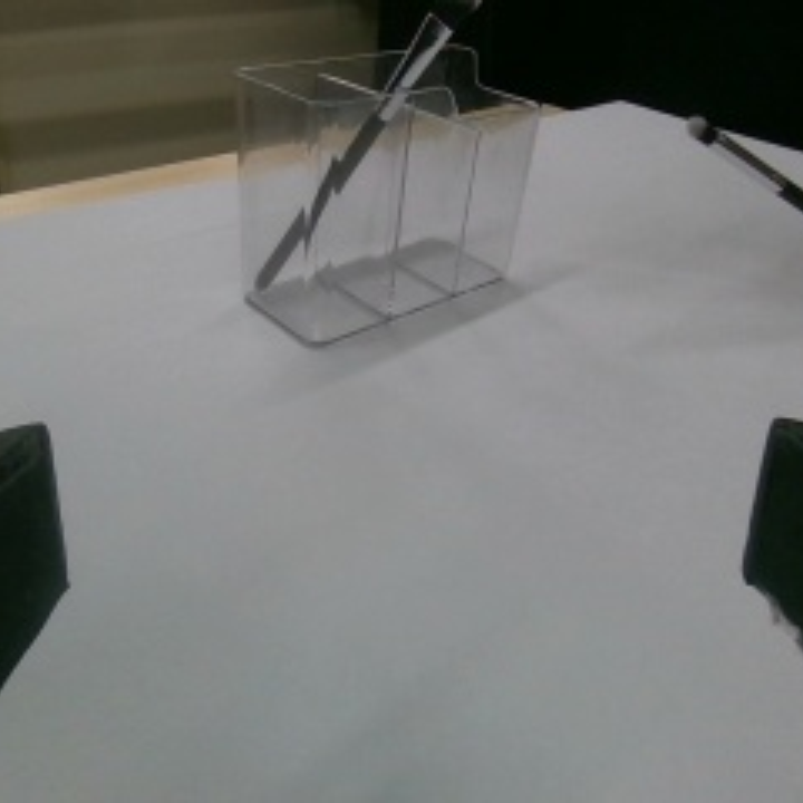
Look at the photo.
For the organiser at <406, 242>, the width is 0.132 m.
From the lens, the organiser at <406, 242> is about 0.309 m away.
